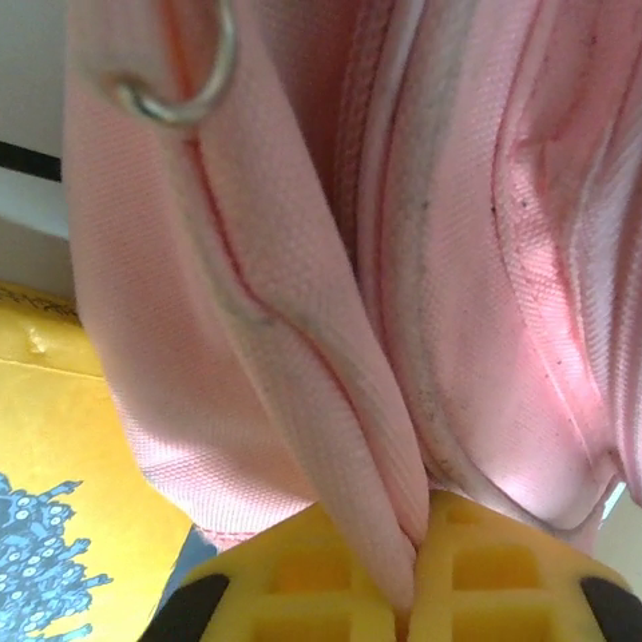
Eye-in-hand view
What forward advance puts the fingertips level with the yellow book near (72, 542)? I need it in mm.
8 mm
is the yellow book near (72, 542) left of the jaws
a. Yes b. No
a.
